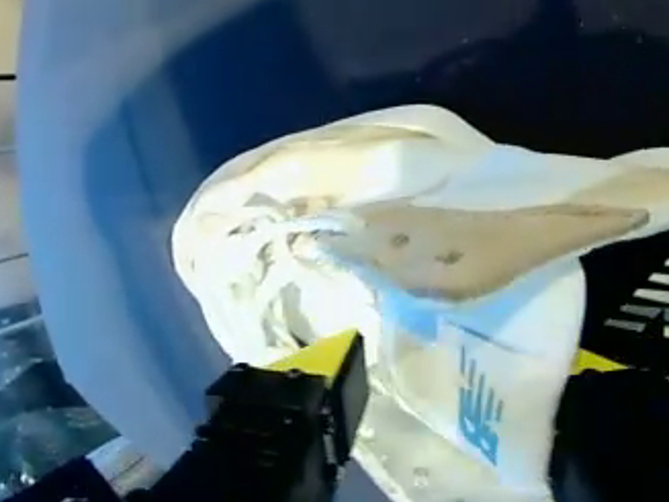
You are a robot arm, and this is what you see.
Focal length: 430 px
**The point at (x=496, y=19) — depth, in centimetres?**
14.8 centimetres

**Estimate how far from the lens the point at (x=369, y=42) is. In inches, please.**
7.2 inches

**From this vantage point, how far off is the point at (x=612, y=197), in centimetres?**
7.6 centimetres

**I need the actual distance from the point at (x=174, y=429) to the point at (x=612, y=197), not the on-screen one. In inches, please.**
18.6 inches

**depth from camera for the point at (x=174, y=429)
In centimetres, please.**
42.7 centimetres

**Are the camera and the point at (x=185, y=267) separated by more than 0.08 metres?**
Yes

